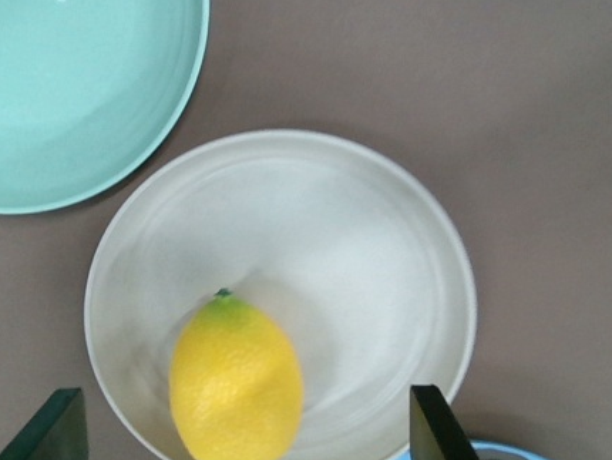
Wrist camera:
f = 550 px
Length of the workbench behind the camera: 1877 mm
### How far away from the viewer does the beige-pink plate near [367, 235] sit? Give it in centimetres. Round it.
around 29 cm

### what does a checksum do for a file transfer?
It lets you check that the data arrived without being corrupted.

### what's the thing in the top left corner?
a mint-green plate

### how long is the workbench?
1877 mm

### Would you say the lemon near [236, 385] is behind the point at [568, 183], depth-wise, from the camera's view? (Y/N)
N

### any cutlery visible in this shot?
No, there's no cutlery in view.

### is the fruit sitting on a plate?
Yes, the fruit is on a plate.

